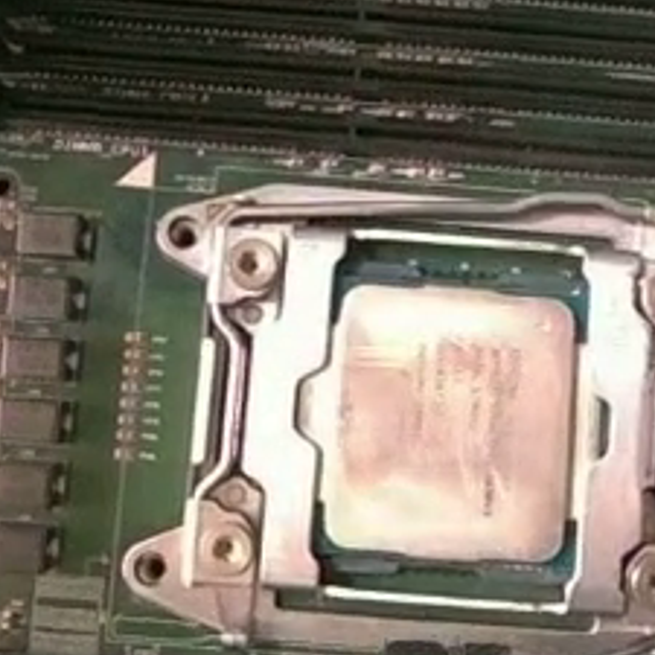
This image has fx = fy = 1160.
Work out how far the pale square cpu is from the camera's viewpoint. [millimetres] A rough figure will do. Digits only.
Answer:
186
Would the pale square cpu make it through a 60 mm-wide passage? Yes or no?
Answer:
Yes.
